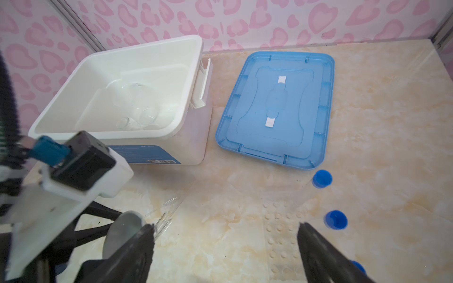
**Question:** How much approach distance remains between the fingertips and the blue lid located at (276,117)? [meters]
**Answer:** 0.314

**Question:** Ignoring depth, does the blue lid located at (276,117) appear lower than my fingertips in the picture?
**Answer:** no

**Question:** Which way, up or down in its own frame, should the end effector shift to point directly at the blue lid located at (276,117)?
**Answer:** down

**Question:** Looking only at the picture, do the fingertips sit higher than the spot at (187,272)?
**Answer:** yes

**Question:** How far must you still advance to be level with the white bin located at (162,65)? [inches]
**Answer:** 14.6

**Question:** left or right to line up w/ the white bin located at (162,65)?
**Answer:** left

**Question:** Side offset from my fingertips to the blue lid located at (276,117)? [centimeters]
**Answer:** 13.1 right

